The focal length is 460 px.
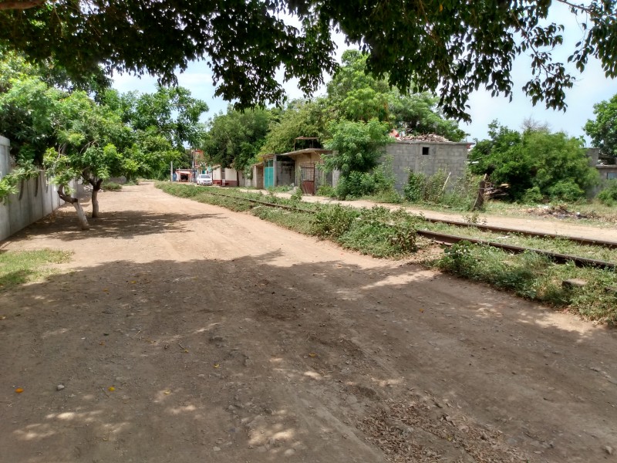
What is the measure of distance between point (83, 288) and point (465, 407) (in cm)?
608

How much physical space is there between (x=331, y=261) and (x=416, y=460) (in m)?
6.31

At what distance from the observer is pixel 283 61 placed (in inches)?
287

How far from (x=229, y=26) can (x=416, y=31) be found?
2.82 metres

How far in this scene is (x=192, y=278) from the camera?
7836mm

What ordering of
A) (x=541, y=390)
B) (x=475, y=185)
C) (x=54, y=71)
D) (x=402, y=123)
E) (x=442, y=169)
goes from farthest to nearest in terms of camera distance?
1. (x=402, y=123)
2. (x=442, y=169)
3. (x=475, y=185)
4. (x=54, y=71)
5. (x=541, y=390)

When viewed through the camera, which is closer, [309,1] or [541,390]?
[541,390]

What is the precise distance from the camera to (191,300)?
256 inches

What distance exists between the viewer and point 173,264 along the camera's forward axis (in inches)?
361

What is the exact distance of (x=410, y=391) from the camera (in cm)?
378

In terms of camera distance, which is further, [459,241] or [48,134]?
[48,134]

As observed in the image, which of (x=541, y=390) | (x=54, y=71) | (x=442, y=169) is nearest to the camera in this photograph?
(x=541, y=390)

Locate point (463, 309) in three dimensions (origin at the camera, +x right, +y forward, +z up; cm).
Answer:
(203, 601, -101)

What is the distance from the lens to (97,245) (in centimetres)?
1183

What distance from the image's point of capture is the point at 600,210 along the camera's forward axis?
61.6 feet

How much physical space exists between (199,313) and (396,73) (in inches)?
166

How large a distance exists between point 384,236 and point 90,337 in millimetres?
6610

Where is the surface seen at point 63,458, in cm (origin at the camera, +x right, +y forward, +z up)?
(-152, 285, -141)

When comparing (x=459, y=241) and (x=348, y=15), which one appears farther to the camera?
(x=459, y=241)

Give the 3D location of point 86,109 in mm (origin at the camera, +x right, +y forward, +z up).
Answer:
(-7140, 14805, 3936)

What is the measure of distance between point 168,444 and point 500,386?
8.74 ft

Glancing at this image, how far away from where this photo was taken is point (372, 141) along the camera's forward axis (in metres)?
24.8

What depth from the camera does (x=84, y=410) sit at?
3447 millimetres
